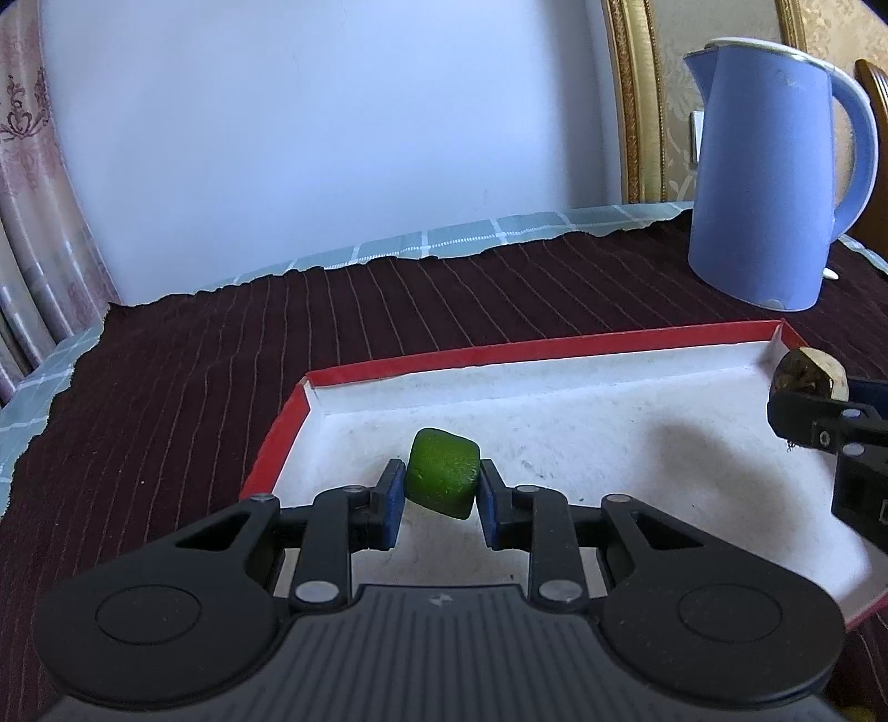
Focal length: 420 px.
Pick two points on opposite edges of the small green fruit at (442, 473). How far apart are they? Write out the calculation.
Physical size ≈ 2.9 cm
Opposite edges: (433, 510), (453, 434)
Size in the image = sqrt((453 - 433)^2 + (510 - 434)^2) = 79 px
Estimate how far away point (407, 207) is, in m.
0.74
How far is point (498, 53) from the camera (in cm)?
55.3
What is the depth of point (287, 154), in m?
0.68
